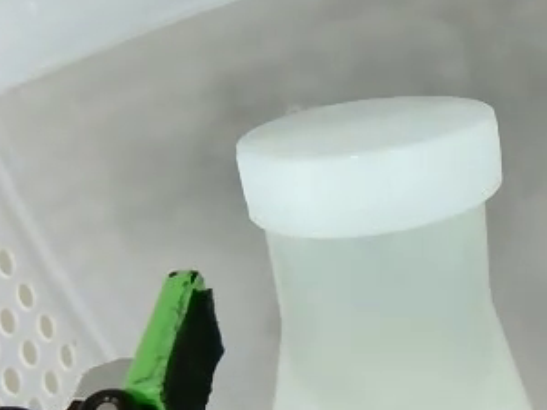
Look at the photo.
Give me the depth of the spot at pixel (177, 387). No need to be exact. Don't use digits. twelve centimetres
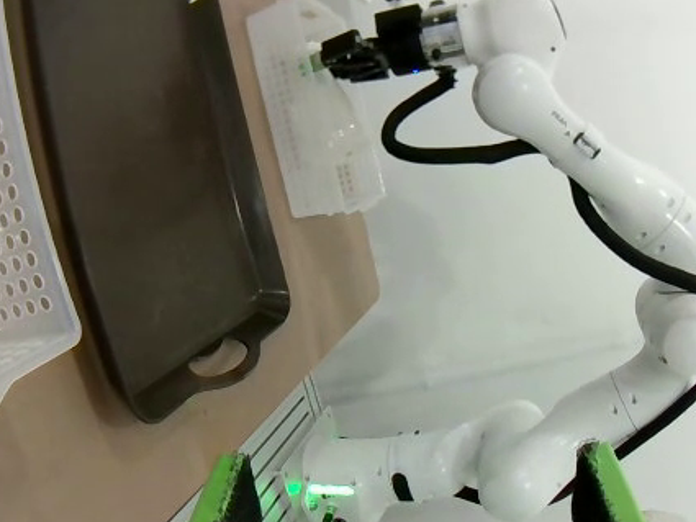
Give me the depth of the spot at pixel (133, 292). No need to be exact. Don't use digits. forty-four centimetres
